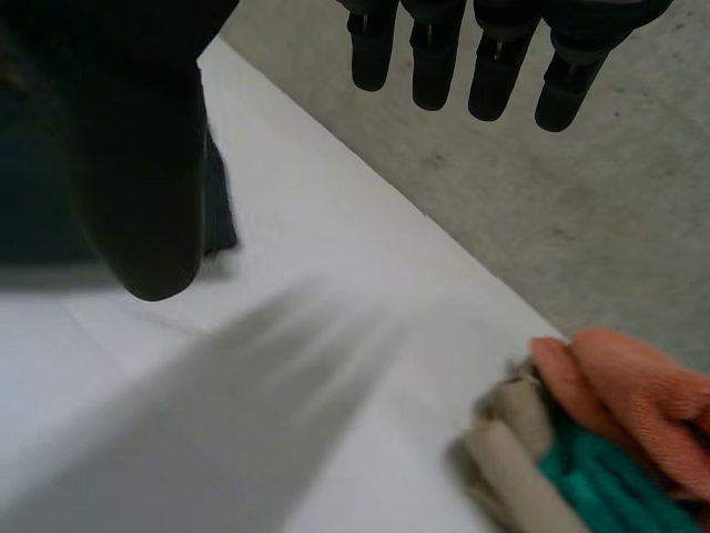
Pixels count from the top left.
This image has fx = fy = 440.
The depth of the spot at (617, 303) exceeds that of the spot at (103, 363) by 16.2 in.
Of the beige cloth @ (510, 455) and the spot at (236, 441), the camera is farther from the beige cloth @ (510, 455).
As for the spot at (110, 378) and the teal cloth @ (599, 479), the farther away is the teal cloth @ (599, 479).
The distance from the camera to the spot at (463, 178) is 25.5 in.
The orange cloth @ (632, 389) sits 9.7 in from the camera.
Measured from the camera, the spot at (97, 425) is 6.9 in away.
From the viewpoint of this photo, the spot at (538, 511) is 9.2 in away.
